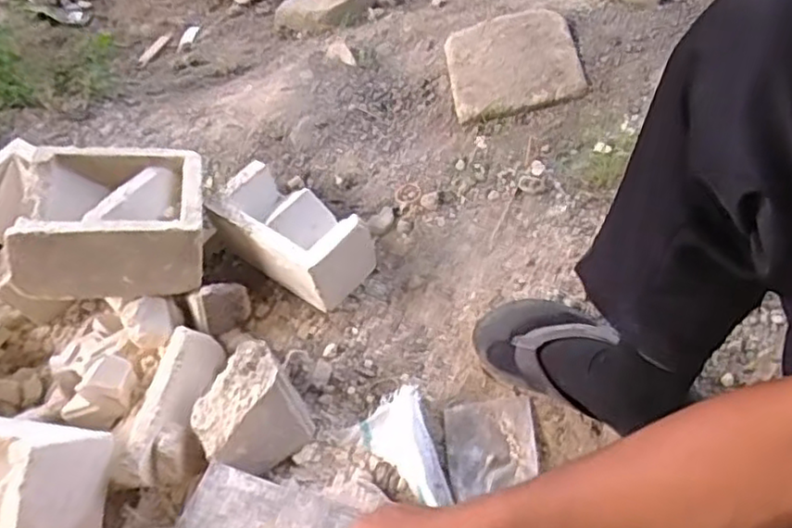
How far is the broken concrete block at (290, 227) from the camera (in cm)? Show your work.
Edge pixels: (213, 192), (359, 287)
True size ≈ 23.1 cm
Apparent size = √((359 − 213)² + (287 − 192)²) = 174 px
Focal length ≈ 670 px
Distance from the camera = focal length × true size / apparent size = 670 × 23.1 / 174 = 88.9 cm
